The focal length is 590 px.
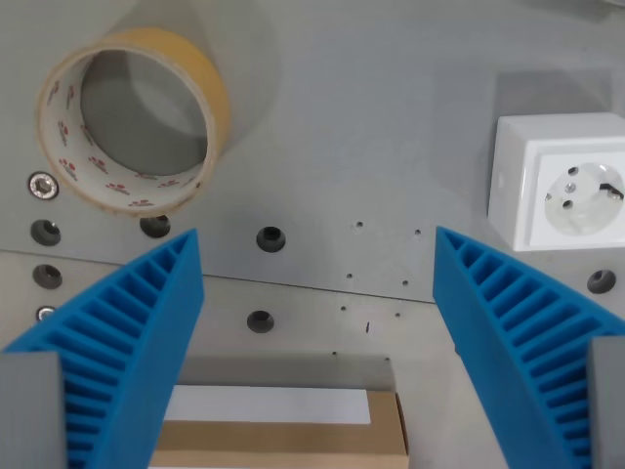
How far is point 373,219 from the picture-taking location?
1.171 ft

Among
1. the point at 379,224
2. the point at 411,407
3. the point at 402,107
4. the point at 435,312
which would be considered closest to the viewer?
the point at 402,107

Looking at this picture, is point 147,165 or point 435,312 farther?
point 435,312

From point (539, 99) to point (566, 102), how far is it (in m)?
0.01

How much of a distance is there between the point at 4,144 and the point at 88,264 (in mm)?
84

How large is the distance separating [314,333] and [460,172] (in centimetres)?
14.1

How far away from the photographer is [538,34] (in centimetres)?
31.1

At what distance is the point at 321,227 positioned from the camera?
14.13 inches

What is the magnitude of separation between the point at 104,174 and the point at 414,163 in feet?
0.57

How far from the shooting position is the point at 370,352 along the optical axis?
0.40m

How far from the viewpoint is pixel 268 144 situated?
33.6cm

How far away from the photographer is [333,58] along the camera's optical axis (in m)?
0.32

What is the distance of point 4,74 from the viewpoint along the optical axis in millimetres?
319

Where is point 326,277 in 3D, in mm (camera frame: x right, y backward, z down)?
(7, -375, 24)

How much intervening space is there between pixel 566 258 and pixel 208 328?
0.764ft

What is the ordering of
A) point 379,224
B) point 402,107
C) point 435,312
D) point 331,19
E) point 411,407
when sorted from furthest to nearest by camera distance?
1. point 411,407
2. point 435,312
3. point 379,224
4. point 402,107
5. point 331,19

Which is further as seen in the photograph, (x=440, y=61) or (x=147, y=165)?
(x=147, y=165)

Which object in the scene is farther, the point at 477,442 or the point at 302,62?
the point at 477,442

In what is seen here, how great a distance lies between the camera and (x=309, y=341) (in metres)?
0.40

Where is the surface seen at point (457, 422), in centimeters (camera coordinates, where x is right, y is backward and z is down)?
(10.2, -42.6, 13.0)

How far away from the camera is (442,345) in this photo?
397 mm

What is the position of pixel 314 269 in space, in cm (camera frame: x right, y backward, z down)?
(-0.1, -37.2, 1.8)

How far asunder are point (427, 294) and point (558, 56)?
0.518 ft
